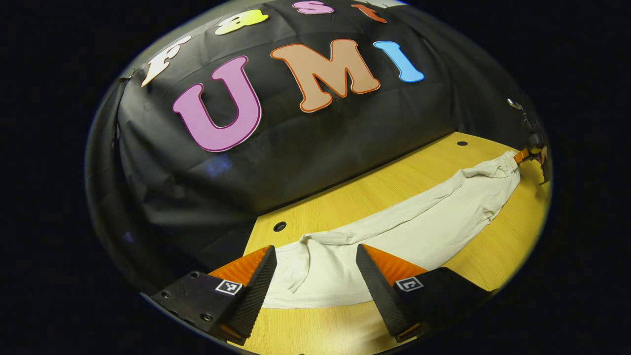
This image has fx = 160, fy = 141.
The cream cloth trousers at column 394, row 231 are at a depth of 28.8 centimetres.
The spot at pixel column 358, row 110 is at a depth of 47.8 centimetres.
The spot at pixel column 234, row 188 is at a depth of 49.7 centimetres.
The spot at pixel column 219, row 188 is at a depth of 47.8 centimetres.
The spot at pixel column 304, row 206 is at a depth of 56.0 centimetres.
